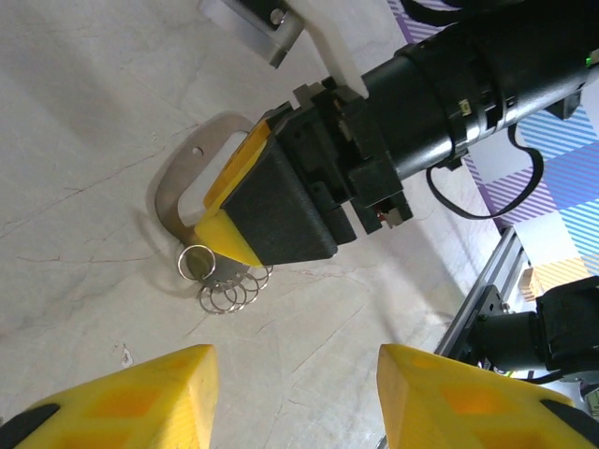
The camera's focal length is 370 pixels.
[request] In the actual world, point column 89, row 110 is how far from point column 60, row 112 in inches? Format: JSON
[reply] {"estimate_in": 0.6}
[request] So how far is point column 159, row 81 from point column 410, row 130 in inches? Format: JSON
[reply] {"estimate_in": 7.1}
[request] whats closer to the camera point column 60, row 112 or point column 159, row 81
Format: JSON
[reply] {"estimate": "point column 60, row 112"}
